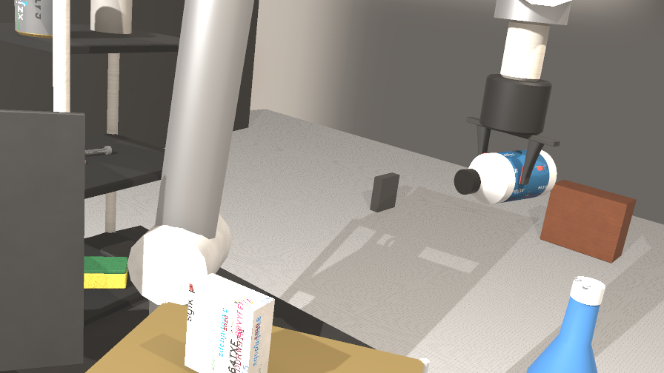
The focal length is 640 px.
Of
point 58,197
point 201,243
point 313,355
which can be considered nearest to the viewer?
point 313,355

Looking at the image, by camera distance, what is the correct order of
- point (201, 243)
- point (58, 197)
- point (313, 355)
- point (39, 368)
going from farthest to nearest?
point (39, 368) → point (201, 243) → point (58, 197) → point (313, 355)

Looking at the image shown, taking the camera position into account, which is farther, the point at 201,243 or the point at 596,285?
the point at 201,243

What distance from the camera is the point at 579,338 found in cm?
64.3

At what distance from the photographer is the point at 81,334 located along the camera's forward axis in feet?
2.542

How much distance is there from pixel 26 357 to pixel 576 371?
61.6 centimetres

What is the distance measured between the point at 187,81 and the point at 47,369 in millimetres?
458

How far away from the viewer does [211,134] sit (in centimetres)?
78.6

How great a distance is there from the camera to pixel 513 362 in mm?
2567

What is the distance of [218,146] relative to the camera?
0.799m

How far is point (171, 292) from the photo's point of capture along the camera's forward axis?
82.6cm

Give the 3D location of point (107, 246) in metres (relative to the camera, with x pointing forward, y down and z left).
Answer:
(1.258, 0.118, 0.438)

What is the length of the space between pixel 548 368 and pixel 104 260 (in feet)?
2.594

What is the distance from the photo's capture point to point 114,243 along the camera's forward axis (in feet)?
4.248

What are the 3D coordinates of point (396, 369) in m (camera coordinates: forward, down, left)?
(0.628, 0.179, -0.063)

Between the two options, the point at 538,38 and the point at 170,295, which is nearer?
the point at 538,38

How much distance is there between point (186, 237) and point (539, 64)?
0.472 metres

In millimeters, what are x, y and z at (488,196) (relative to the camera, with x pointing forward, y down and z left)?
(762, 12, -186)

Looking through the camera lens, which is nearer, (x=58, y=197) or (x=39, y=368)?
(x=58, y=197)

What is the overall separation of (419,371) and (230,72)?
0.405 meters

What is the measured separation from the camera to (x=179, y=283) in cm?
82.1

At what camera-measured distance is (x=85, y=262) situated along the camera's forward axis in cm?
112.2

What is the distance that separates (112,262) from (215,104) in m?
0.494
